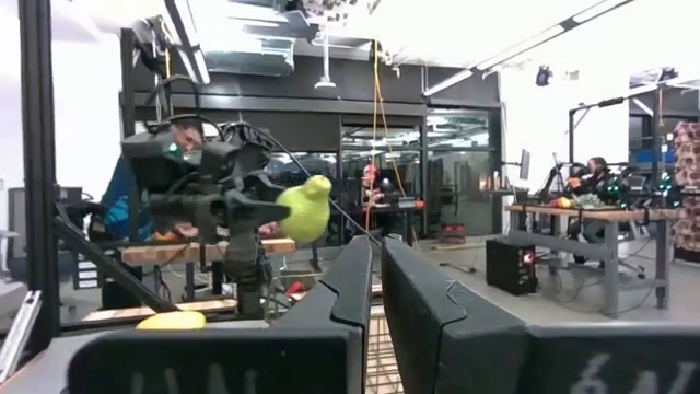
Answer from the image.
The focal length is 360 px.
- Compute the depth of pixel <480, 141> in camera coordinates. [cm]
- 528.1 cm
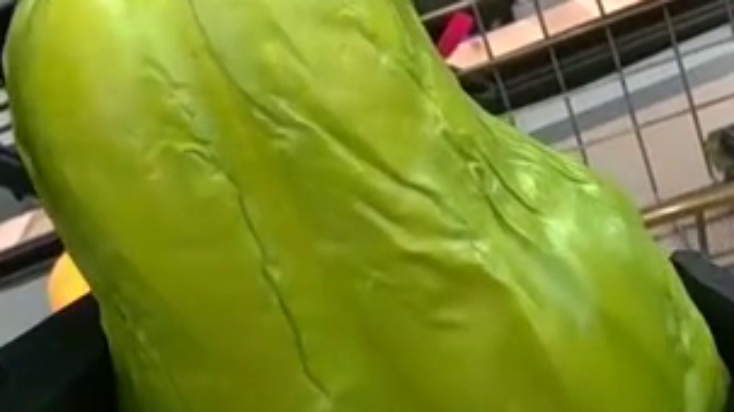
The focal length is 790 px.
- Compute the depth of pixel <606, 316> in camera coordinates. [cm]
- 6.9 cm
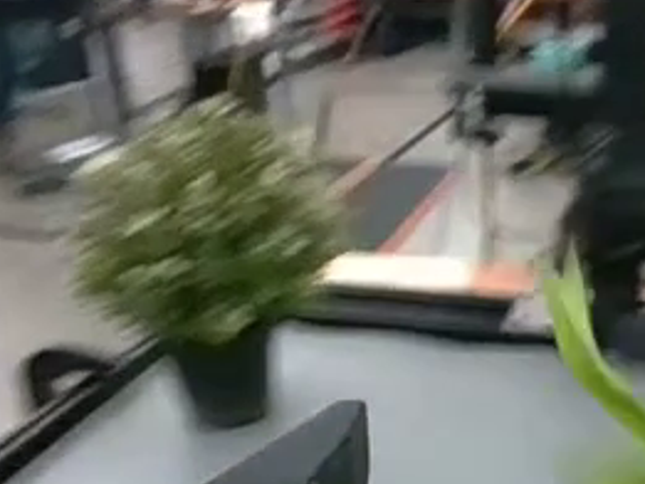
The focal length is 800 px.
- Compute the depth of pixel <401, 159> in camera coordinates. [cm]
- 427.1 cm
